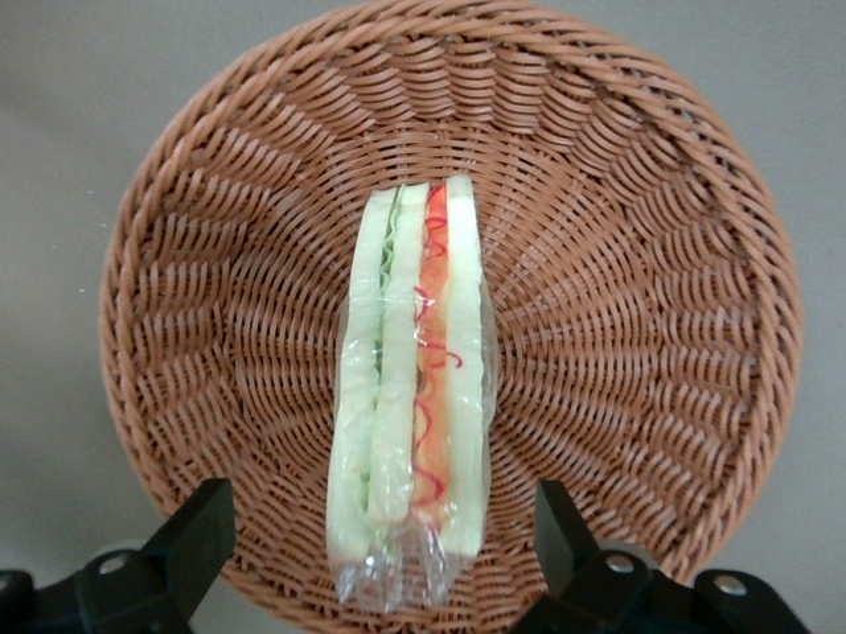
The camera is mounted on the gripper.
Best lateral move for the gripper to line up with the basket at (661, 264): right.
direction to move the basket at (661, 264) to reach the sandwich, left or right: left
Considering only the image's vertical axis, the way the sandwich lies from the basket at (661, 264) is down.
